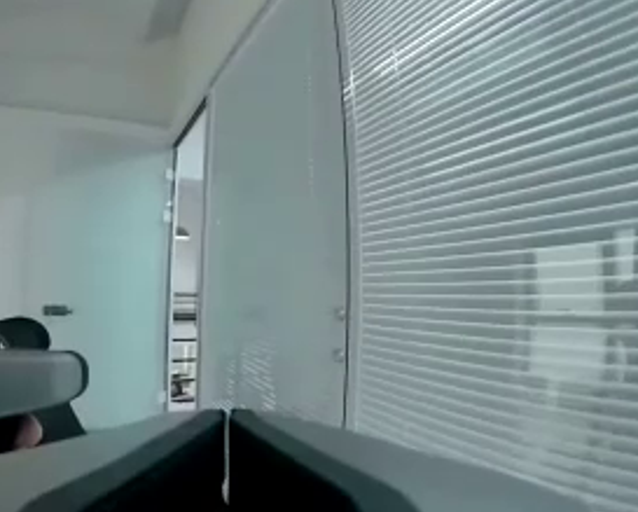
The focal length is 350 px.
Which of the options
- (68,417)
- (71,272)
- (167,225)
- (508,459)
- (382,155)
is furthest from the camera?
(167,225)

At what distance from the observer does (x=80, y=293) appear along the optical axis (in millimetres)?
2029

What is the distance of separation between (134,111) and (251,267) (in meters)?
2.064

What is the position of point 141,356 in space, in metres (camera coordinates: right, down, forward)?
(-1.220, 0.729, 2.217)

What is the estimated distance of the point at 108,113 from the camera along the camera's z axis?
2.283 metres

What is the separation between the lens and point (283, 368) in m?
1.021

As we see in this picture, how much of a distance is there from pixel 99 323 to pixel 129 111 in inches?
66.29

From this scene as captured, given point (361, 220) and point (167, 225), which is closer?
point (361, 220)

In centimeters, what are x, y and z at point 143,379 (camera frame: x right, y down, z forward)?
(-119.9, 89.7, 220.2)

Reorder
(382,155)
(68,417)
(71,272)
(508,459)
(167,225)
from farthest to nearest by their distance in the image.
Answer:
(167,225) → (71,272) → (68,417) → (382,155) → (508,459)

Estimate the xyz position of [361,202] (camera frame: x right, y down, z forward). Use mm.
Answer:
(100, -125, 831)

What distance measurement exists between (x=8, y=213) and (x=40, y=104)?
90.1cm

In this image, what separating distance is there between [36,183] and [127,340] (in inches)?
51.46

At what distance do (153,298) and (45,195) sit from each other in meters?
1.082

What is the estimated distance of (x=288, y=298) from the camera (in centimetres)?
104.0

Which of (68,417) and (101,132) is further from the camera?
(101,132)

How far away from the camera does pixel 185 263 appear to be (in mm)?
2516

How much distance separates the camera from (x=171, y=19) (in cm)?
243.4

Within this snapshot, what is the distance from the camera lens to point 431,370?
654mm

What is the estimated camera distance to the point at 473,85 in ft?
1.973

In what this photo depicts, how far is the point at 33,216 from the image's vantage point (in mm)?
1890

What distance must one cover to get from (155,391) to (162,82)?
250.1 cm

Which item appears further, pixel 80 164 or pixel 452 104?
pixel 80 164
